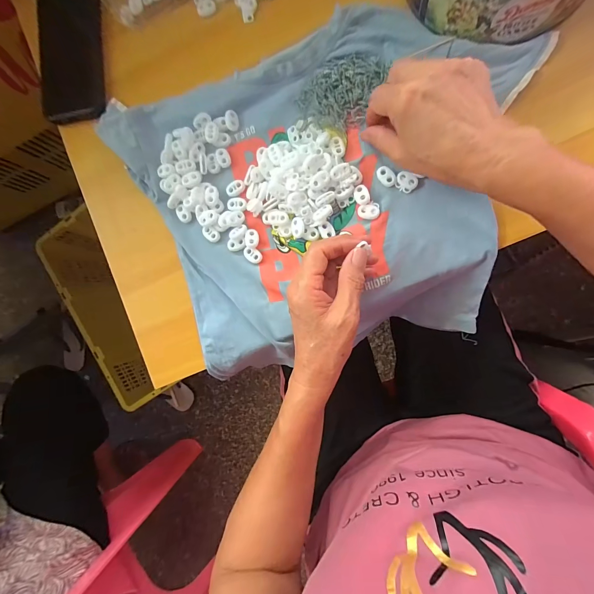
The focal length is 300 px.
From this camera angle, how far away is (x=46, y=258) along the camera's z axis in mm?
698

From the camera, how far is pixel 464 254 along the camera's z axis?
0.30m

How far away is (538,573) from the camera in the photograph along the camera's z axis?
0.17m

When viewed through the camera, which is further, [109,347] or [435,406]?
[109,347]

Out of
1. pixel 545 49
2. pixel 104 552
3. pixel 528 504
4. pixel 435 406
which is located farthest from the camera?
pixel 104 552

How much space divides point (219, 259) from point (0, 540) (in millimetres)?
666

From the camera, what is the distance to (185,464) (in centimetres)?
82.3

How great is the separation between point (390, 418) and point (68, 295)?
76.0 cm

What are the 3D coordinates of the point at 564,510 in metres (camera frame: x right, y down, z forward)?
(0.165, 0.132, 0.184)

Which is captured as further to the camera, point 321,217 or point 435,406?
point 435,406

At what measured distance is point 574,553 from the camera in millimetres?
166

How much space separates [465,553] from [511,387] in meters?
0.25

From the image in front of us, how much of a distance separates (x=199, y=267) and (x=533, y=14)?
400mm

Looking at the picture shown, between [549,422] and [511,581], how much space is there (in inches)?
11.30

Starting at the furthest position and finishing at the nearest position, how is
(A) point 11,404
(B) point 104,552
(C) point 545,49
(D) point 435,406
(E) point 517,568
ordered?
1. (A) point 11,404
2. (B) point 104,552
3. (D) point 435,406
4. (C) point 545,49
5. (E) point 517,568

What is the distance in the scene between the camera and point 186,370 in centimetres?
39.9

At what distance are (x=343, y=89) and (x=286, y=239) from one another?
0.555ft

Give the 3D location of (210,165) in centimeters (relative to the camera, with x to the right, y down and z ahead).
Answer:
(-9.9, -15.1, 34.0)

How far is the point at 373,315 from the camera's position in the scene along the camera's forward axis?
14.38 inches

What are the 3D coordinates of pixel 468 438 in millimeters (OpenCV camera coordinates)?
(195, 161, 338)

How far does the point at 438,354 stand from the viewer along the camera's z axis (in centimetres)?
38.5

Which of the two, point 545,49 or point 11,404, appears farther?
point 11,404

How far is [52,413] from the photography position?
66.8cm
